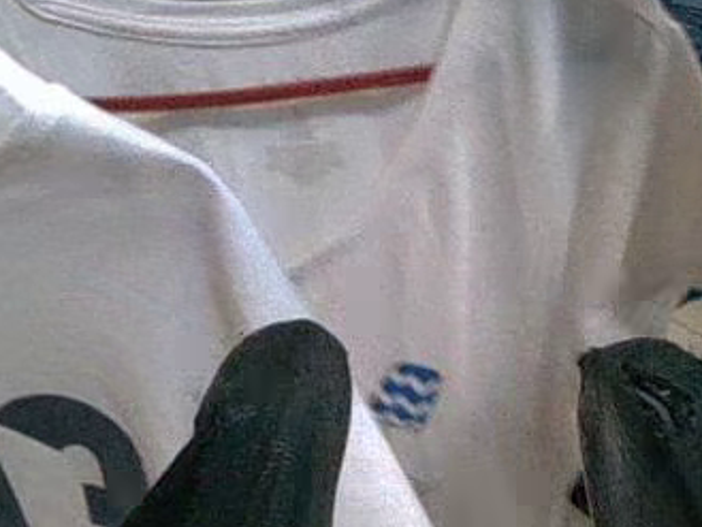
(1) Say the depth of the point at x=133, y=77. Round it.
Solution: about 14 in
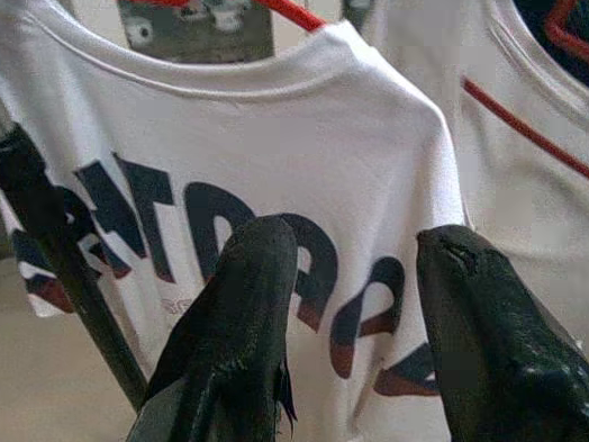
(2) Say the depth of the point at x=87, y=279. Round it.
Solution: about 15 in
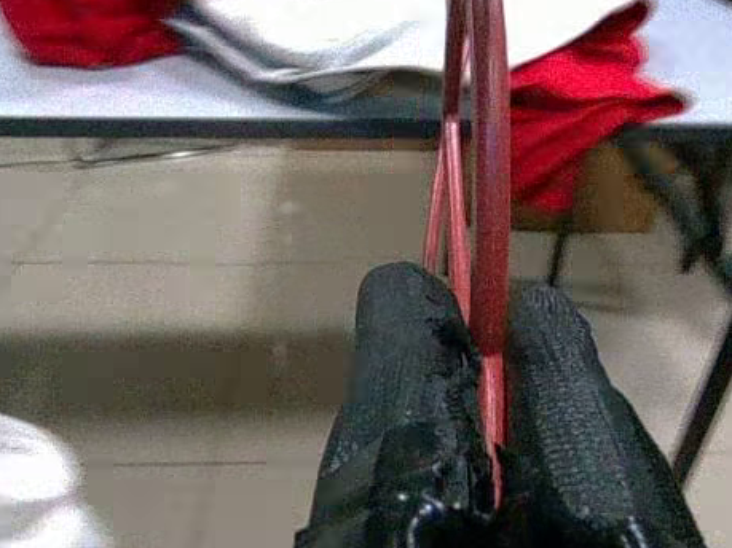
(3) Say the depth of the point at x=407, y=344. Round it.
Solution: about 3 in
